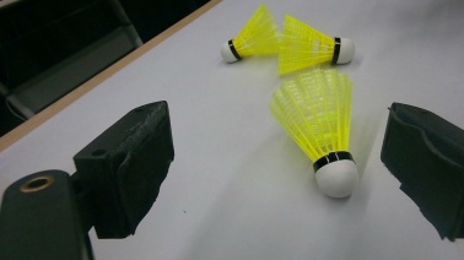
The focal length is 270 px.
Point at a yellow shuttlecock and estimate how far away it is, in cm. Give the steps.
Location: (309, 106)
Opposite edges: (309, 72), (317, 182)
Apparent span = sqrt((317 - 309)**2 + (182 - 72)**2) = 110 px
True span ~ 7.8 cm
Distance from the camera = focal length * true span / apparent span = 270 * 7.8 / 110 = 19.1 cm
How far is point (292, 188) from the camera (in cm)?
18.9
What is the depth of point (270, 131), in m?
0.238
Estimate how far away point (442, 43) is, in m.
0.279
